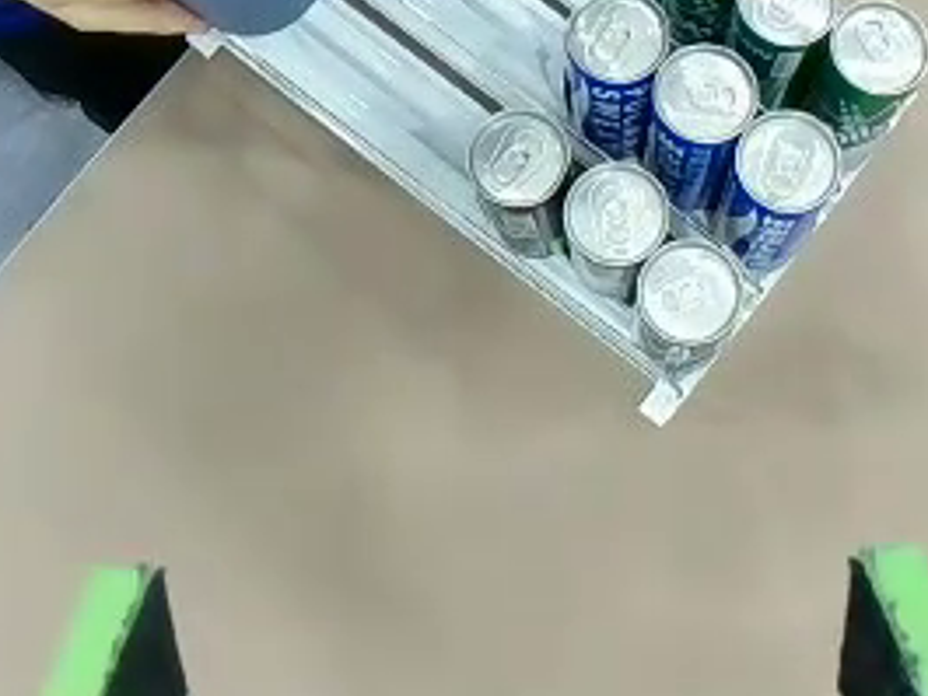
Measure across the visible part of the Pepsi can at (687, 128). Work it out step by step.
True size: about 4.2 cm
Edges: (654, 124), (740, 135)
Apparent size = sqrt((740 - 654)^2 + (135 - 124)^2) = 87 px
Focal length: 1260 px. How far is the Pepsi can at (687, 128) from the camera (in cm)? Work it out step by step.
Distance = focal length * true size / apparent size = 1260 * 4.2 / 87 = 60.8 cm
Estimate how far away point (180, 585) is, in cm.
70.0
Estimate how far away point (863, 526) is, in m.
0.687
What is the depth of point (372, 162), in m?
0.751
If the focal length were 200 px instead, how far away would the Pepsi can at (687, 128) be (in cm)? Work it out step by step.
Distance = focal length * true size / apparent size = 200 * 4.2 / 87 = 9.7 cm
